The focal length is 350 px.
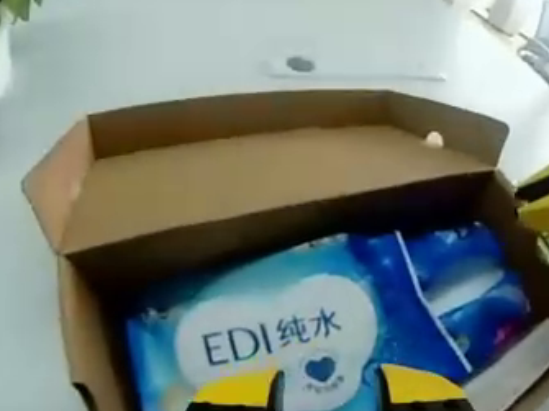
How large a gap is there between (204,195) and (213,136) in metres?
0.123

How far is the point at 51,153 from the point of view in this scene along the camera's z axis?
0.542ft

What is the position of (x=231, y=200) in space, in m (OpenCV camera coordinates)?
(-0.023, -0.003, 0.185)

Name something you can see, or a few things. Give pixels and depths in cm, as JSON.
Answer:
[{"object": "blue soft wipes pack", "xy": [285, 336], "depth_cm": 17.3}]

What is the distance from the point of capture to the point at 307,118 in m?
0.323

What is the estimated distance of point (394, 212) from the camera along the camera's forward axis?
0.695ft

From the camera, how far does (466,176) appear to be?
216mm

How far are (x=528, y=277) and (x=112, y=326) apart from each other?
11.08 inches

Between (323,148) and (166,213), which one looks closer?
(166,213)

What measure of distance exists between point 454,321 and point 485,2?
15.972 feet

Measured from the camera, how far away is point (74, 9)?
0.535m

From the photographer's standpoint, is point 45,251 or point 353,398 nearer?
point 353,398

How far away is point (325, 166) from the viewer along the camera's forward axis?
0.750 feet

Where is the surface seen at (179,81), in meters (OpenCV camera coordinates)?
(-0.118, -0.148, 0.387)

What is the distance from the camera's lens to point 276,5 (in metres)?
0.583

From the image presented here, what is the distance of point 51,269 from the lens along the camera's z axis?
0.228 metres

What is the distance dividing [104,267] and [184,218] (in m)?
0.050

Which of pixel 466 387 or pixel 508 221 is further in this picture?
pixel 508 221
